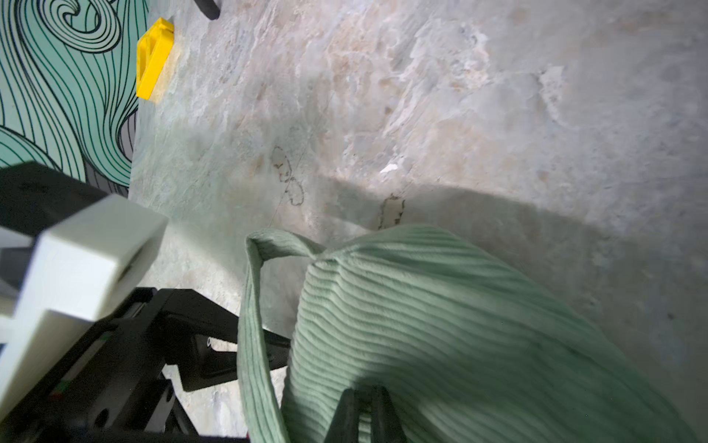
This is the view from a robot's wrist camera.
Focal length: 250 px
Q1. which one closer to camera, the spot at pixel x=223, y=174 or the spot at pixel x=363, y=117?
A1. the spot at pixel x=363, y=117

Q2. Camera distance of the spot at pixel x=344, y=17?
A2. 17.2 cm

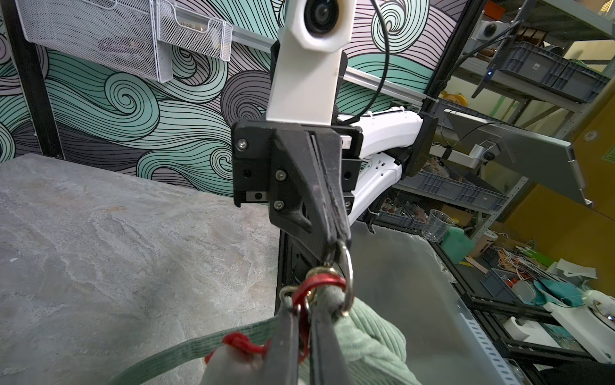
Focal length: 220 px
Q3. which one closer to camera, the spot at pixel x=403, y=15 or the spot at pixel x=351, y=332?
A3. the spot at pixel x=351, y=332

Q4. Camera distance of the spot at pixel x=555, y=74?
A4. 149.7 cm

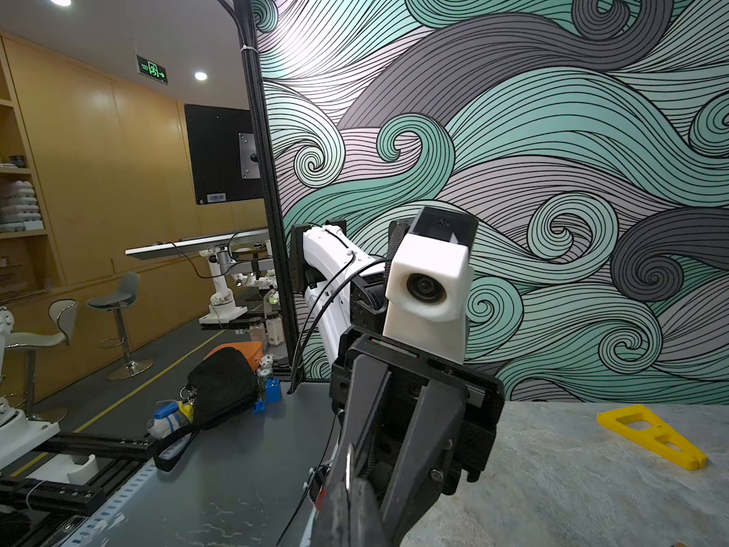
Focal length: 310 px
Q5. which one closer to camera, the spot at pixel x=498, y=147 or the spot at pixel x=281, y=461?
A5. the spot at pixel x=281, y=461

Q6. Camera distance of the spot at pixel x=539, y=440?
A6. 60.5 cm

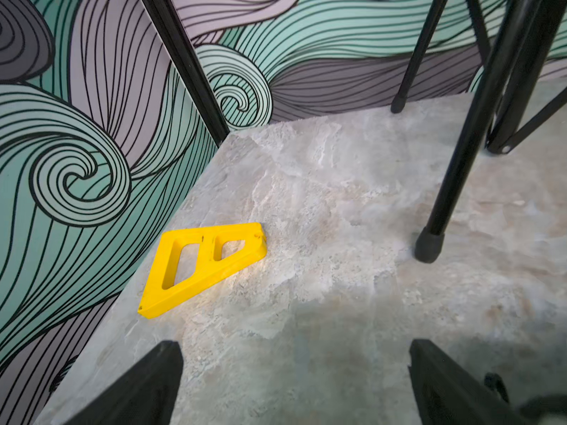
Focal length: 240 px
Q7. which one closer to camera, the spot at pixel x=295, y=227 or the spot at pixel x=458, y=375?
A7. the spot at pixel x=458, y=375

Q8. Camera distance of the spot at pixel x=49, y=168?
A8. 26.4 cm

